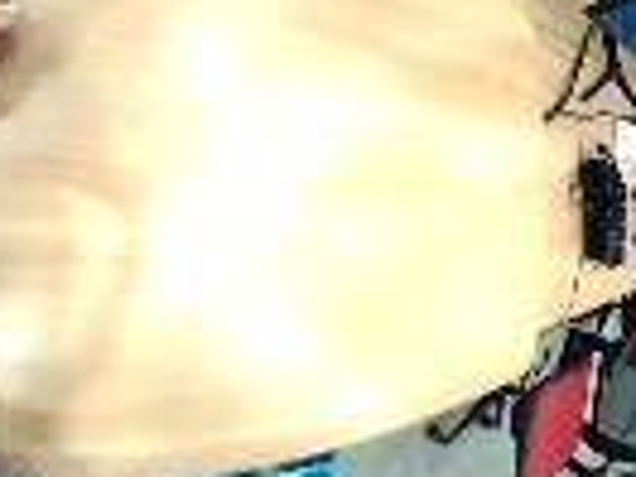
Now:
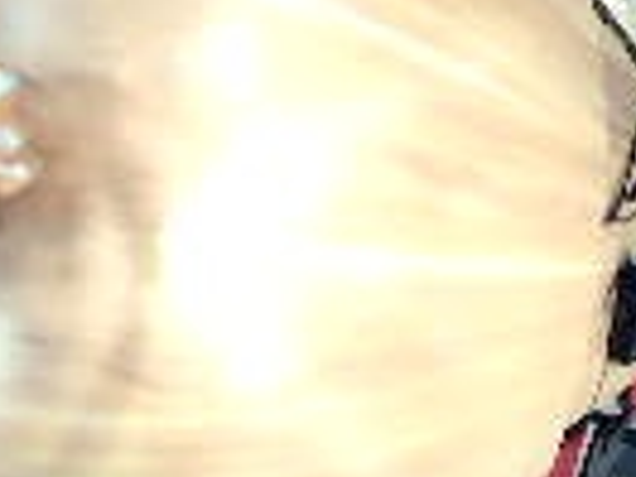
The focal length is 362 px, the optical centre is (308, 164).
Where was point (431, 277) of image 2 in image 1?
[356, 125]
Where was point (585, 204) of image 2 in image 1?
[520, 90]
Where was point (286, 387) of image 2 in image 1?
[233, 208]
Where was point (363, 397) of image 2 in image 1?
[306, 227]
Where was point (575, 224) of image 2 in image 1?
[511, 104]
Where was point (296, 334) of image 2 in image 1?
[237, 161]
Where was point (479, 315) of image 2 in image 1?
[413, 168]
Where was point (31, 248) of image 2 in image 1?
[33, 97]
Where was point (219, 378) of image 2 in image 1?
[174, 195]
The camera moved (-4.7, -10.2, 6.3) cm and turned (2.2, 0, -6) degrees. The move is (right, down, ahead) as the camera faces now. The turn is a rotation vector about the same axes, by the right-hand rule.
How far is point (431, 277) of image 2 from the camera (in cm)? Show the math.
Same point in image 1: (356, 125)
Lens distortion: too large to triangulate
Depth ≈ 26.0 cm
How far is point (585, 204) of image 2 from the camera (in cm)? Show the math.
Same point in image 1: (520, 90)
Lens distortion: too large to triangulate
Depth ≈ 37.5 cm
